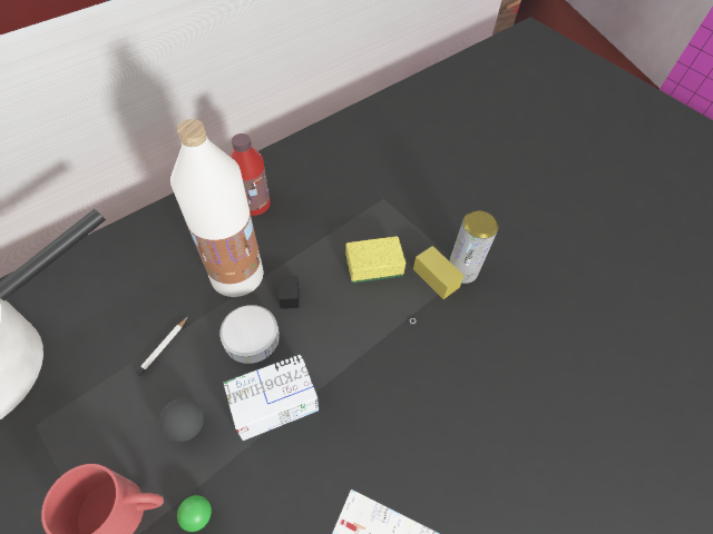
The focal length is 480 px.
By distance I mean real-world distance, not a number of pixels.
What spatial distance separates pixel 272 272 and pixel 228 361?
0.17 metres

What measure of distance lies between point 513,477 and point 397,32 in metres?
1.01

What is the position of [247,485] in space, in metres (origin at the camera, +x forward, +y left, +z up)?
(0.634, 0.142, -0.287)

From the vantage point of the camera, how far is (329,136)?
1.01m

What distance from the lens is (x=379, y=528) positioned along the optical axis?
61.0cm

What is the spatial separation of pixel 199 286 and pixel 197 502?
33.7cm

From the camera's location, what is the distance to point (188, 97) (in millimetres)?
924

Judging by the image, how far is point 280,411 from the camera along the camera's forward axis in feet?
2.07

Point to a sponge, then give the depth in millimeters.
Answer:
(374, 259), 793 millimeters

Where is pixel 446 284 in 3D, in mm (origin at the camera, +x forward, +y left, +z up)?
(773, -143, -28)

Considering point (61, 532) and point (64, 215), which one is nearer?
point (61, 532)

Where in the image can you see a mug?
(94,502)

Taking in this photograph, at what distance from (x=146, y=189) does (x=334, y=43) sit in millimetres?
515

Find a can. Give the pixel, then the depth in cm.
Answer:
(250, 334), 71.6 cm

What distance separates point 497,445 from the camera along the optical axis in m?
0.67

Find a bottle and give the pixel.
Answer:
(216,211)

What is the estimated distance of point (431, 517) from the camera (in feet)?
2.03

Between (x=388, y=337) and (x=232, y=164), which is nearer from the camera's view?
(x=232, y=164)

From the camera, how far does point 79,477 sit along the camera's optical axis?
577 millimetres

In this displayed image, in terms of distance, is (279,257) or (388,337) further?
(279,257)

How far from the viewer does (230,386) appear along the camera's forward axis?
2.125ft
